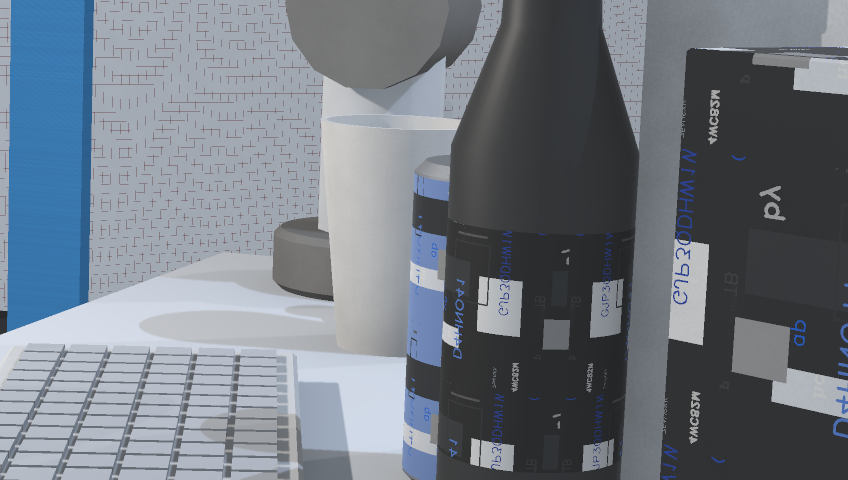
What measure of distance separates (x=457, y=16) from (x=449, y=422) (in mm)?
521

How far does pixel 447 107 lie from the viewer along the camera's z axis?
4.63 metres

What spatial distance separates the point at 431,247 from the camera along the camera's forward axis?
0.71 meters

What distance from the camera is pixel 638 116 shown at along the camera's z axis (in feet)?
16.18

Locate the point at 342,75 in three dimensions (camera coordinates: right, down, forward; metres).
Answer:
(-0.046, -0.092, 1.093)

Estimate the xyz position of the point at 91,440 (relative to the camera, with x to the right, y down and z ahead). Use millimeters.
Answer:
(-122, 73, 713)

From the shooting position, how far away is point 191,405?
77.2 centimetres

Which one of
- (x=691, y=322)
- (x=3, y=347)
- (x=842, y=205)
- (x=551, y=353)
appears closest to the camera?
(x=842, y=205)

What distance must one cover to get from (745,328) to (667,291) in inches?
6.45

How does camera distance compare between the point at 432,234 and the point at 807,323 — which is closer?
the point at 807,323

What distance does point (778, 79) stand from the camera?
45.3 cm

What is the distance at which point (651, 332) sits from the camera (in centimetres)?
63.3

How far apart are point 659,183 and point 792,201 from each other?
174 mm

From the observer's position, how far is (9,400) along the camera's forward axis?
0.77 metres

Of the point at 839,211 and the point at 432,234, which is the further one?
the point at 432,234

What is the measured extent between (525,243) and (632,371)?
71 mm

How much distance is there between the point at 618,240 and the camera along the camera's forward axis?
0.60 meters
